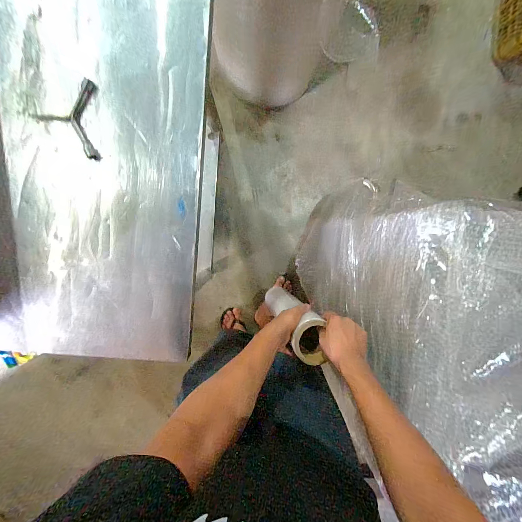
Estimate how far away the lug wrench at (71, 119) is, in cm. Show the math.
Edge pixels: (88, 78), (88, 158)
Actual size across the line of sight: about 13.9 cm
Apparent size = 158 - 78 = 80 px
Focal length: about 260 px
Distance from the camera = focal length * actual size / apparent size = 260 * 13.9 / 80 = 45.2 cm
